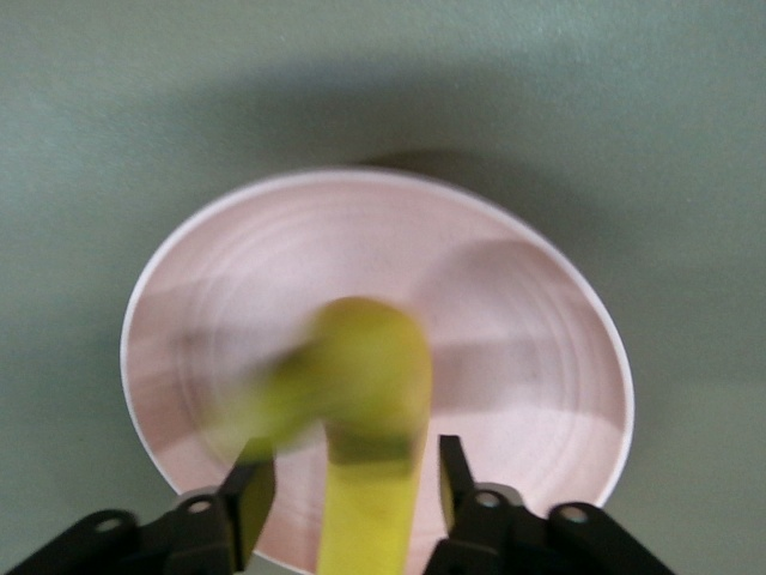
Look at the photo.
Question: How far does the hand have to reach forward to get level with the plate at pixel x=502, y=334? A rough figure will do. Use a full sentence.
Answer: Along the tool axis, the plate at pixel x=502, y=334 sits beyond the tool tip by 1 centimeter.

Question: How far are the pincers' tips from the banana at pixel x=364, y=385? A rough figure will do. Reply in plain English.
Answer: Distance from the fingertips to the banana at pixel x=364, y=385: 4 centimeters.

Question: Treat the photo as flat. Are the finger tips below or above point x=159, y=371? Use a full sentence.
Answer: In the photo, the finger tips are below point x=159, y=371.

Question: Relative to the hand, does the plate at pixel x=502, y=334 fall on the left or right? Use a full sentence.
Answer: From the hand's current position, the plate at pixel x=502, y=334 is to the right.

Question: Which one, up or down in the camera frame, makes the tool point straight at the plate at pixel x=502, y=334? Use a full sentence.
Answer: Per the wrist feed, pointing the jaws at the plate at pixel x=502, y=334 needs a move up.

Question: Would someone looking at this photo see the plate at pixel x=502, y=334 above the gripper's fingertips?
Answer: Yes.

